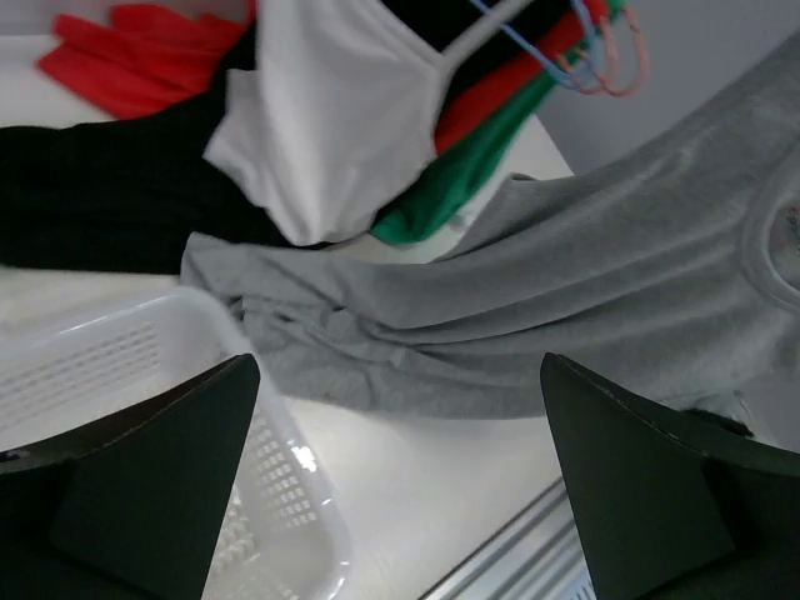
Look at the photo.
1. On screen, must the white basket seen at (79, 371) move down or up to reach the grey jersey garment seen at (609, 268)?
up
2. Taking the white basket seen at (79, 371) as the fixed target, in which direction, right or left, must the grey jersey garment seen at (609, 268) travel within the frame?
left
